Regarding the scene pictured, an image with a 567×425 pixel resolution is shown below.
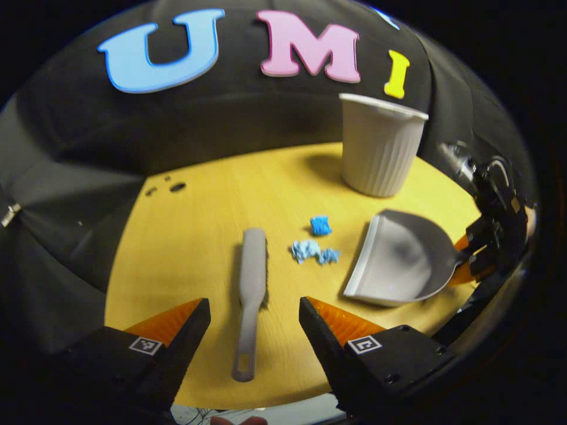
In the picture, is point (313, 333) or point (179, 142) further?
point (179, 142)

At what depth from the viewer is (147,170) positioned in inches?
16.87

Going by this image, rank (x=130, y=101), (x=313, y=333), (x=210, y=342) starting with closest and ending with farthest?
(x=313, y=333)
(x=210, y=342)
(x=130, y=101)

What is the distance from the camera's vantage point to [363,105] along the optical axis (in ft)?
0.950

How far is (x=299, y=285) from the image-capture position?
0.258 m

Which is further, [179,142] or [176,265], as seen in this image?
[179,142]

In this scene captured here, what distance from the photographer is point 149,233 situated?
0.318 m

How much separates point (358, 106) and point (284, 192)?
0.904ft

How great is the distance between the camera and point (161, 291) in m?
0.229

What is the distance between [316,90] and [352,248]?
0.486 m

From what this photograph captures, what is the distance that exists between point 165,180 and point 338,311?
0.558 metres

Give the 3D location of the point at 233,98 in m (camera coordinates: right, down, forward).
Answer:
(-0.111, -0.327, 0.383)

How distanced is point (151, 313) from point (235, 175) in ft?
1.366

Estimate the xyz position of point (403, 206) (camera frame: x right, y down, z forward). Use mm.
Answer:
(305, -20, 407)

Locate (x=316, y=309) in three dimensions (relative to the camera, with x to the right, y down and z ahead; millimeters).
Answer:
(26, 77, 117)

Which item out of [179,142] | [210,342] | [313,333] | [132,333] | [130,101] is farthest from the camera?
[179,142]

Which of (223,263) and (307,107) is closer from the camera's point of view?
(223,263)

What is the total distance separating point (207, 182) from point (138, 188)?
0.245m

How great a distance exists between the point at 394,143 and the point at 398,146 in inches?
0.50

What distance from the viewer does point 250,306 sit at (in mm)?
185

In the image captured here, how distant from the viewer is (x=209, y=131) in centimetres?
43.2

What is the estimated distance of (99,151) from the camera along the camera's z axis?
29.9cm

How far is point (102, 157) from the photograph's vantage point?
0.316m
